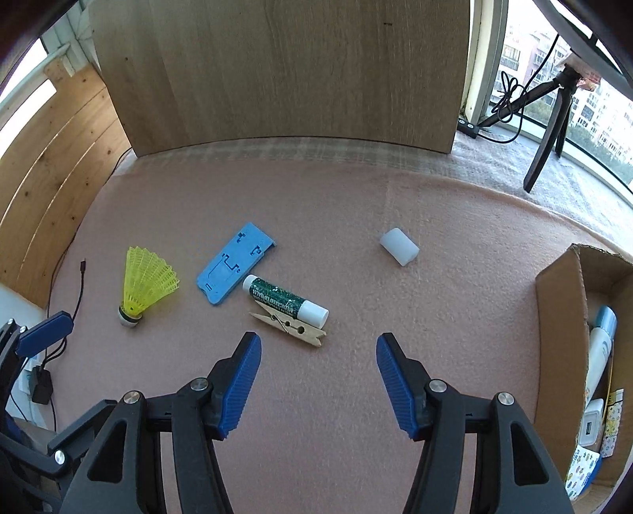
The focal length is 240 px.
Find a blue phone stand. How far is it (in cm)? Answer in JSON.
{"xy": [234, 269], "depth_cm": 20.5}
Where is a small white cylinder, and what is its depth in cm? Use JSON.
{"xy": [400, 246], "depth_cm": 18.8}
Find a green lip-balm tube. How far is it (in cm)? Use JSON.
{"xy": [286, 299], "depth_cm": 17.8}
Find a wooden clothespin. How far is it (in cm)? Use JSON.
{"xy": [289, 323], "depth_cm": 17.6}
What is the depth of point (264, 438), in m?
0.15
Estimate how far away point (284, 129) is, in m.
0.28
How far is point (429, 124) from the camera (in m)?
0.22
